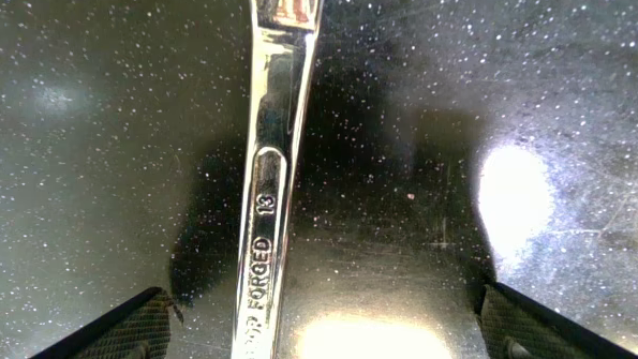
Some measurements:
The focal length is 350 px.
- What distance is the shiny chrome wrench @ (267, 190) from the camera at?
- 86 millimeters.
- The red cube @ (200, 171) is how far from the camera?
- Not in view.
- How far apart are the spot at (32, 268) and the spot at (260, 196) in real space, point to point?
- 69 millimeters.
